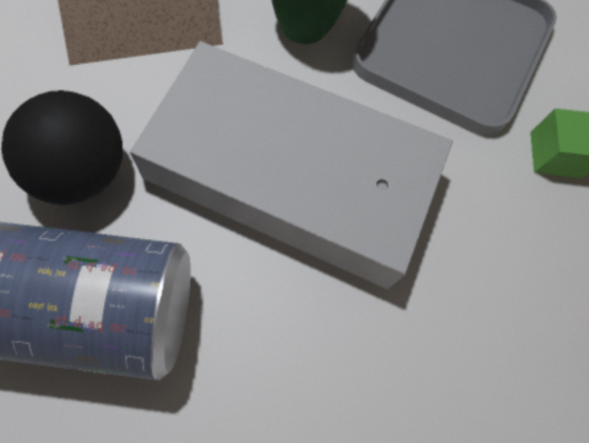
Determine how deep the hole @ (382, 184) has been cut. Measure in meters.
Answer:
0.003
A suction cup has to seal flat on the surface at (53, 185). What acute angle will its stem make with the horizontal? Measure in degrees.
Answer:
24
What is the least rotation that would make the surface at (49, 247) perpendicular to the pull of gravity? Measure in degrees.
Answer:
31
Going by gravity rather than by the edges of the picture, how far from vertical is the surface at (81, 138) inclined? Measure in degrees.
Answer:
52
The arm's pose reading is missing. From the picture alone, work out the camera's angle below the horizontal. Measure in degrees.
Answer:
71
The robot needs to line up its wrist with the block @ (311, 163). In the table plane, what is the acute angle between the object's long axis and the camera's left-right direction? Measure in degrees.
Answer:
24
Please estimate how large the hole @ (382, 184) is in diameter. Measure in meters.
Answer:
0.007
